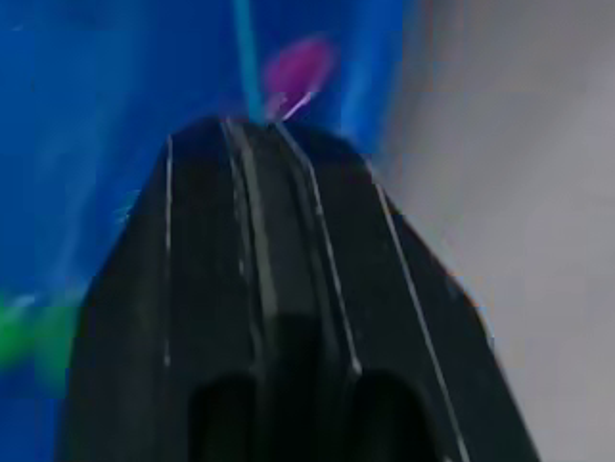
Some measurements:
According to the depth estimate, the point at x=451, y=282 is 2.6 in from the camera.
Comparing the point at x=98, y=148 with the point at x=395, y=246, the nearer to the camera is the point at x=395, y=246.
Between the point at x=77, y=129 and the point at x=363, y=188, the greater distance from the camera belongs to the point at x=77, y=129.
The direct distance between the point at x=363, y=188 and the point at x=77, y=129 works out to 6.8 in.
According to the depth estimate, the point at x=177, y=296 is 2.4 in from the camera.
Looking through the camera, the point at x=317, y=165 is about 2.8 in away.
